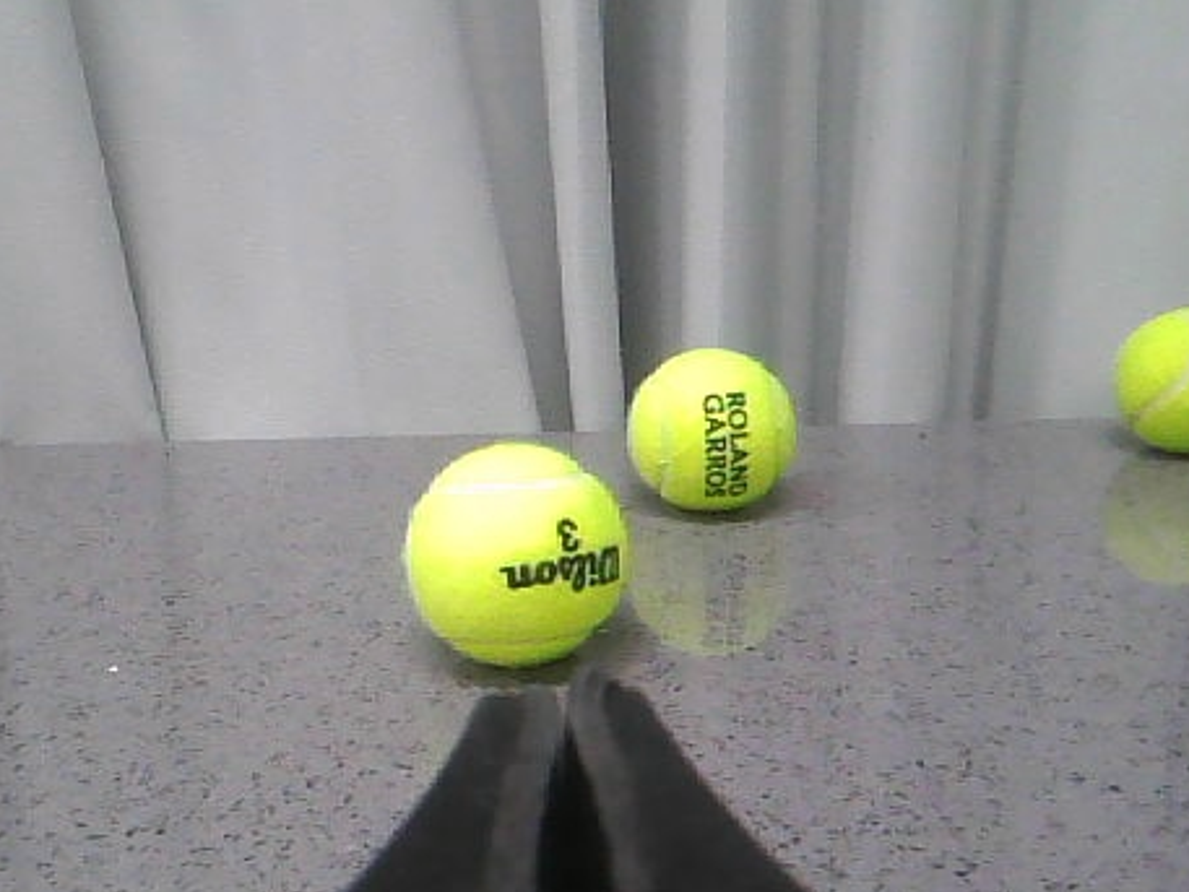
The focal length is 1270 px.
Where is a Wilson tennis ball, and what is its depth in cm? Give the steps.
Pixel: (519, 547)
Edges: (404, 553), (628, 553)
Size in the image = 628 - 404 = 224 px
Physical size: about 6.7 cm
Depth = focal length * physical size / size in the image = 1270 * 6.7 / 224 = 38.0 cm
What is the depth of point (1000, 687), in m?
0.373
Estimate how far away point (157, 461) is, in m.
0.646
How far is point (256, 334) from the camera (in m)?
0.658
